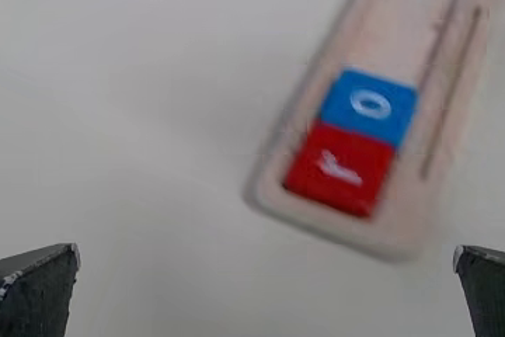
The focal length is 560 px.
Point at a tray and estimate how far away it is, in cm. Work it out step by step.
Pixel: (429, 52)
Endpoints: (309, 68), (460, 126)
Size in pixels = sqrt((460 - 309)^2 + (126 - 68)^2) = 162 px
Real size ≈ 6.0 cm
Distance from the camera = focal length * real size / size in pixels = 560 * 6.0 / 162 = 20.7 cm
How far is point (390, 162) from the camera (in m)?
0.190
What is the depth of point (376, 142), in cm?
19.4
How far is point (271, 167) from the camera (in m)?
0.191
